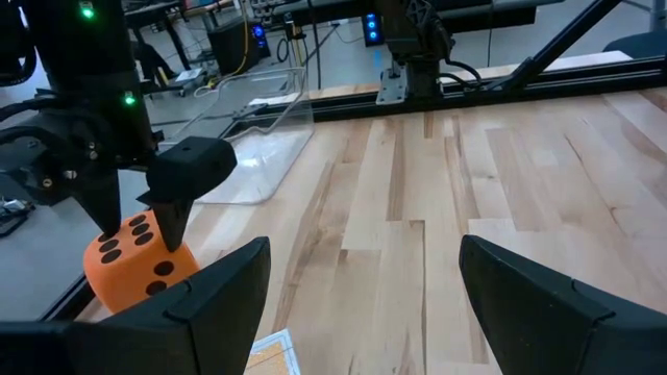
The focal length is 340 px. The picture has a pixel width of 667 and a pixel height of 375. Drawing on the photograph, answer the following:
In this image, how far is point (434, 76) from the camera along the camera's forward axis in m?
0.568

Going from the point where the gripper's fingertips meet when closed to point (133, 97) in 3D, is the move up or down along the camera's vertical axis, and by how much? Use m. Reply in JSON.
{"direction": "up", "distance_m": 0.087}

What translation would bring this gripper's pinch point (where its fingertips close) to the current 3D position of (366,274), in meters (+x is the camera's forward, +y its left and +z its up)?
(0.216, -0.018, -0.062)

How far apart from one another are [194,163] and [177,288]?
194 mm

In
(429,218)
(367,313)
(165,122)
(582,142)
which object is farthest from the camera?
(165,122)

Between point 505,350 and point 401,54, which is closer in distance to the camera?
point 505,350

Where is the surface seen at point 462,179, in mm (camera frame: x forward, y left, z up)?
(414, -154, 13)

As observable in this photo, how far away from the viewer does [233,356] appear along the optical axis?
0.258 ft

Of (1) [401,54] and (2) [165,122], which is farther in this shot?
(2) [165,122]

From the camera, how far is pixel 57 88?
0.731 ft

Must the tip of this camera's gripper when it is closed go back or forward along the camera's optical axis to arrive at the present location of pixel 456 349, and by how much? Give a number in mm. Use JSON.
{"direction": "forward", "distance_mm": 142}

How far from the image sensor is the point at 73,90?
223 millimetres

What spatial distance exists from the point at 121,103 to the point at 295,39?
3.382 feet

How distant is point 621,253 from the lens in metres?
0.287

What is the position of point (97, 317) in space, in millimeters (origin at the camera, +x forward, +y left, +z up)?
(351, 251, -133)

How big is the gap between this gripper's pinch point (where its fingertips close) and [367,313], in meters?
0.202

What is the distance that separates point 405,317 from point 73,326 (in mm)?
275

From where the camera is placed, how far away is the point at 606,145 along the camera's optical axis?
1.339 ft

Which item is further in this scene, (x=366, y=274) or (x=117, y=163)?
(x=366, y=274)

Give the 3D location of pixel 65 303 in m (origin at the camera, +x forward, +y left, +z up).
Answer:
(0.352, 0.286, -0.119)

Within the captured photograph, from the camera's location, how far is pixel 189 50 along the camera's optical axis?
4243 mm

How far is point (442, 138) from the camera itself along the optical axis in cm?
50.0

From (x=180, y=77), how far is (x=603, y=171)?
444.0 centimetres

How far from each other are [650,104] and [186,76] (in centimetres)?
436.9

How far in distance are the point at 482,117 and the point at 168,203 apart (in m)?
0.464

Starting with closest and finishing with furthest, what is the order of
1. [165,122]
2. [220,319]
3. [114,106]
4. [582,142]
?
[220,319] → [114,106] → [582,142] → [165,122]

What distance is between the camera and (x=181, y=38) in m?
4.169
